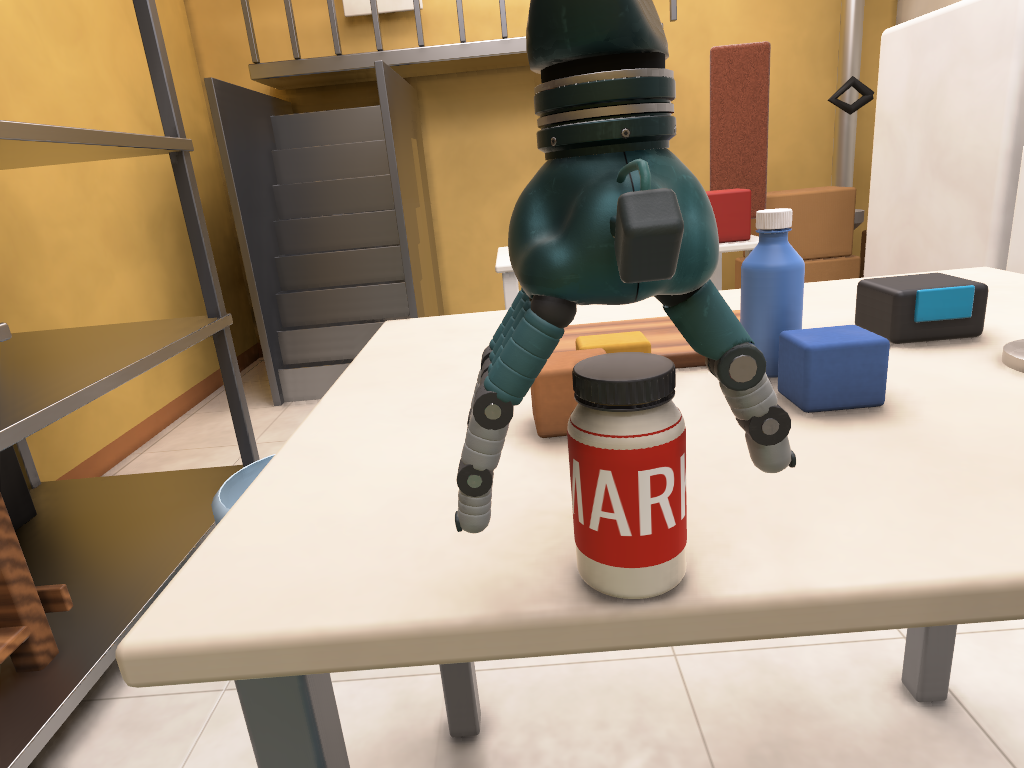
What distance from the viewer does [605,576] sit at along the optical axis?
34.2 cm

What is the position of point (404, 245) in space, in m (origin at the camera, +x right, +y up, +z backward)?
(-0.512, 0.660, -3.132)

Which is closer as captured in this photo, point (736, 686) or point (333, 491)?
point (333, 491)

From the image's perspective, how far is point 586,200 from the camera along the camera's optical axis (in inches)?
10.08

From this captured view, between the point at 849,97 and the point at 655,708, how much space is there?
12.258 ft

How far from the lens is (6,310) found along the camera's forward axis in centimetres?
228.4

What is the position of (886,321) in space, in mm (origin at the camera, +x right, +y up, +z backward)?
(411, 69, -721)

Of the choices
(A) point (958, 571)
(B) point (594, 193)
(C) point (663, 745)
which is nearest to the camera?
(B) point (594, 193)

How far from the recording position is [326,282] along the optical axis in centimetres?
350.5

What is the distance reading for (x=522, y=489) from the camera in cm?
47.4

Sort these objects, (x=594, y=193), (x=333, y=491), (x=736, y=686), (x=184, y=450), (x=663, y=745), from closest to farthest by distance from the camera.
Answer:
1. (x=594, y=193)
2. (x=333, y=491)
3. (x=663, y=745)
4. (x=736, y=686)
5. (x=184, y=450)

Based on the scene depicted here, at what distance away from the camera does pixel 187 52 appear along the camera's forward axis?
3.776 metres

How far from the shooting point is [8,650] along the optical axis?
1.292m

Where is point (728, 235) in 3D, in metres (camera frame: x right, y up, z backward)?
(0.780, 0.535, -2.368)

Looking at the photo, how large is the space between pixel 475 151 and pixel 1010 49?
2708 mm

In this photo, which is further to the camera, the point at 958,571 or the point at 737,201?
the point at 737,201

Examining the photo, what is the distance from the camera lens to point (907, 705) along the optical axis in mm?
1258

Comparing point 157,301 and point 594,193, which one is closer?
point 594,193

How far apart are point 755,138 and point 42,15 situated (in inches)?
121.57

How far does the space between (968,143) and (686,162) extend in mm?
1968

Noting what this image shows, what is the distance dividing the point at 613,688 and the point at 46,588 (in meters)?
1.225

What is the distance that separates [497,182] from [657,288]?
4022 mm

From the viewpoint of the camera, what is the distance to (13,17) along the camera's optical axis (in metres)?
2.439
